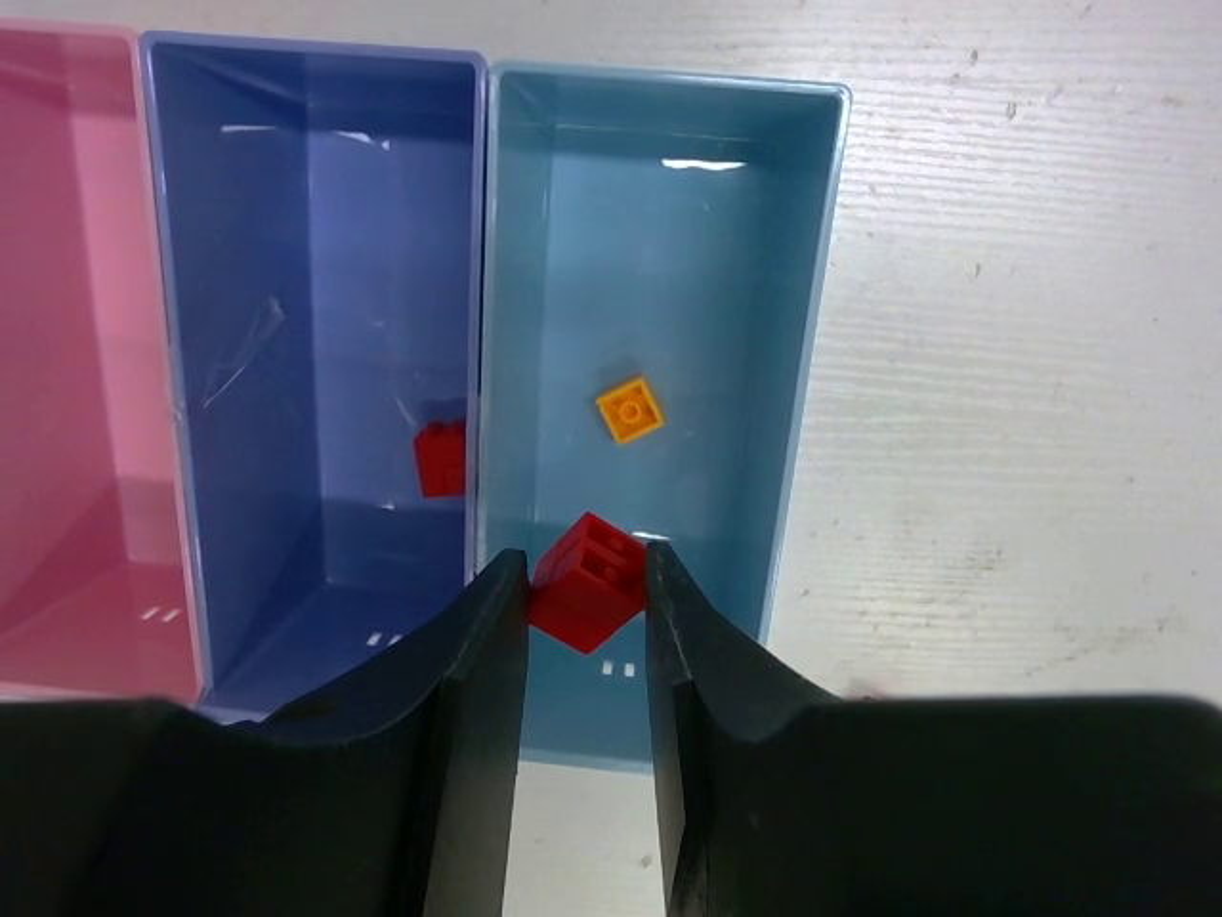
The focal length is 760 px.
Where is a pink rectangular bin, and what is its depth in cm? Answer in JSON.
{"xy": [96, 616], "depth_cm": 23.5}
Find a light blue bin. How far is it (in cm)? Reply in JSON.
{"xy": [659, 201], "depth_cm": 22.3}
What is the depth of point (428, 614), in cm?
25.5
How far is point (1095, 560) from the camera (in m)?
0.249
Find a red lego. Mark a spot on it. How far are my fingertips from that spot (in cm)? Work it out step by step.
Where the fingertips would meet: pixel (588, 562), depth ≈ 14.9 cm
Red lego: pixel (587, 591), depth ≈ 14.2 cm
Forward = object depth - fingertip depth = 14.2 - 14.9 = -0.7 cm
Right of the fingertips ≈ 0.0 cm
Down from the fingertips ≈ 0.5 cm
Straight-line distance = √(forward² + right² + down²) = √((-0.7)² + 0.0² + 0.5²) = 0.9 cm
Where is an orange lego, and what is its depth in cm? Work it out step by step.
Pixel: (631, 409)
Edge pixels: (618, 386), (642, 434)
Span in pixels = √((642 - 618)² + (434 - 386)²) = 54 px
True span ≈ 1.7 cm
Depth = focal length · true span / span in pixels = 760 · 1.7 / 54 = 23.9 cm
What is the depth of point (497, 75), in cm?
15.3
